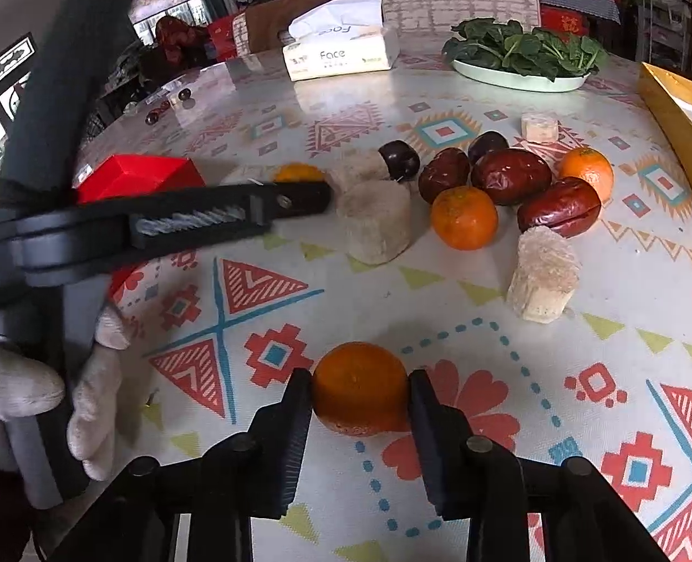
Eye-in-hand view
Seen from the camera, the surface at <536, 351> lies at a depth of 4.8 inches.
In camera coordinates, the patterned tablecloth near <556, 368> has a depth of 4.6 inches.
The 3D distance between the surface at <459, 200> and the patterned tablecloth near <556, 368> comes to 3.4 inches.
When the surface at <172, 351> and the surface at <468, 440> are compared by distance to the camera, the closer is the surface at <468, 440>.
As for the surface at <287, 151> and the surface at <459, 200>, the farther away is the surface at <287, 151>.
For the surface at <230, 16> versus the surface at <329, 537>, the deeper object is the surface at <230, 16>.
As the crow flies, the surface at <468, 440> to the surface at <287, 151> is 10.3 inches.
